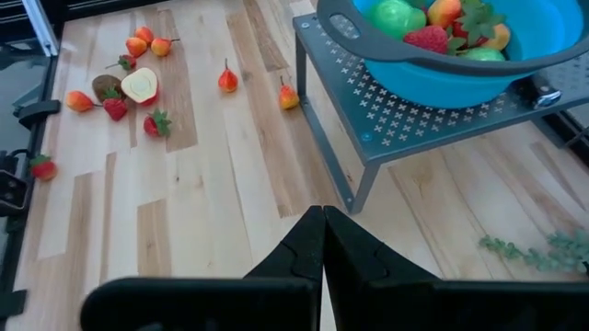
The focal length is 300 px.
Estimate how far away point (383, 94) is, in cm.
28.9
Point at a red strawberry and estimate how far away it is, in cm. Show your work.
Location: (428, 38)
Endpoints: (412, 32), (447, 42)
Apparent span = √((447 - 412)² + (42 - 32)²) = 36 px
Actual span ≈ 3.0 cm
Depth = focal length × actual span / apparent span = 300 × 3.0 / 36 = 25.0 cm
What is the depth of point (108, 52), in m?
0.56
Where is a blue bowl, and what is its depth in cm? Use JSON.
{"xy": [440, 81], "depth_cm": 22.3}
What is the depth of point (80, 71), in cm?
53.4
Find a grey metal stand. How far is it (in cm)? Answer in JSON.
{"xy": [396, 128], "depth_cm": 26.8}
